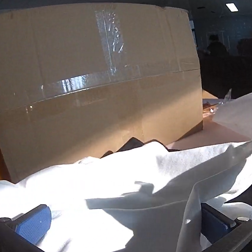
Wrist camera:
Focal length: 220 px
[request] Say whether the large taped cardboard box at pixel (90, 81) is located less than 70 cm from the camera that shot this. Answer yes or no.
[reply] Yes.
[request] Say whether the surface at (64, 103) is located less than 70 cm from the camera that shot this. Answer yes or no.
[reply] Yes.
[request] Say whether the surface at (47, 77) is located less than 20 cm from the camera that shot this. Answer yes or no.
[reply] No.
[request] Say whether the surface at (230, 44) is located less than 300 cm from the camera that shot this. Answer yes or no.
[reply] No.
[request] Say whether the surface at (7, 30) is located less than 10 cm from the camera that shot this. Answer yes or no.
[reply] No.
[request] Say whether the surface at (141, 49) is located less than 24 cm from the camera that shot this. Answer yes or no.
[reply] No.
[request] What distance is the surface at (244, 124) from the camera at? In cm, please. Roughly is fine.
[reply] About 37 cm.
